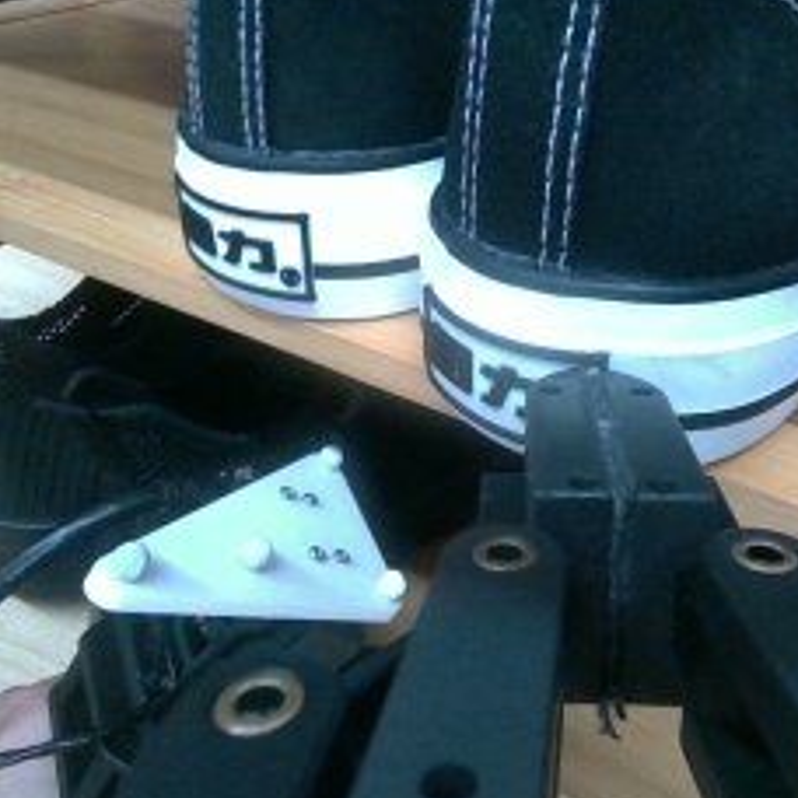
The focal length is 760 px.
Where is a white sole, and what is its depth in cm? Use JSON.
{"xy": [299, 236], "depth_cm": 15.3}
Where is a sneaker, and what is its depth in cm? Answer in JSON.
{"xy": [743, 148], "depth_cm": 12.2}
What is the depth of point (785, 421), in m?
0.144
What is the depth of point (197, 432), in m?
0.241
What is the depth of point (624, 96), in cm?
11.9
